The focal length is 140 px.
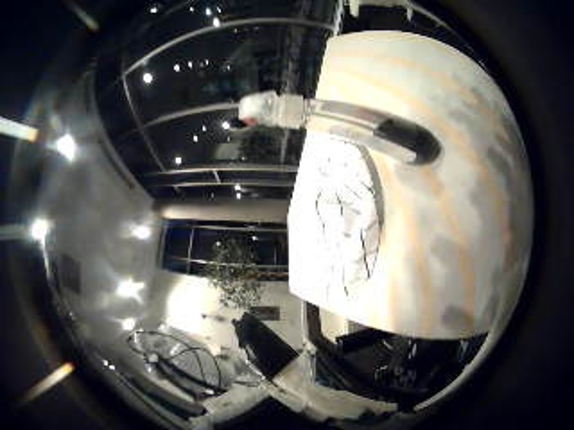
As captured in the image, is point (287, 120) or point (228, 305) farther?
point (228, 305)

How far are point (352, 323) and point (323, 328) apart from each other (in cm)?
49.0

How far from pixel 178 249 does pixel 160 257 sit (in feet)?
2.09

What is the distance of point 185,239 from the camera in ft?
11.76

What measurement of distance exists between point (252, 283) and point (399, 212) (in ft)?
8.54

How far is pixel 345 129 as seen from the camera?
0.12 metres

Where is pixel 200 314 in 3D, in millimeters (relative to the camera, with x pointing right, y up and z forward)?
(-2032, -2537, 2503)

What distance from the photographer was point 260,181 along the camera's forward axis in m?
2.79

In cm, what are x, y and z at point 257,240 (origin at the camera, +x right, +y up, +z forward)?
(-74.5, -87.1, 386.8)

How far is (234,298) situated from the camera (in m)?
2.11

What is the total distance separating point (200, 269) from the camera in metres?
3.26

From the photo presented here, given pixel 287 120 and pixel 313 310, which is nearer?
pixel 287 120

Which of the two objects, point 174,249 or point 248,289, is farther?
point 174,249

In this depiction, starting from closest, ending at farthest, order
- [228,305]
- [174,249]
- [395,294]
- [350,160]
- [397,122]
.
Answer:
[397,122] < [395,294] < [350,160] < [228,305] < [174,249]

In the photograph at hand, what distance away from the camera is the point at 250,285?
2.27m

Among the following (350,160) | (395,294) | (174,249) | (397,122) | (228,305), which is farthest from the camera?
(174,249)

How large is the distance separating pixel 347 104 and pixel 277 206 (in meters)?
2.81

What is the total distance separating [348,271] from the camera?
0.25 meters

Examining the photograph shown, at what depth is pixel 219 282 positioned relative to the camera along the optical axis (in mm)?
2199

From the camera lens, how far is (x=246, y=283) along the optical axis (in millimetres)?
2278

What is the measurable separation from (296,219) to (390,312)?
0.98 meters

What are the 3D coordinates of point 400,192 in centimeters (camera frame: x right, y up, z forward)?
(19.1, 2.9, 18.0)

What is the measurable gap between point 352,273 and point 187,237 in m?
4.59
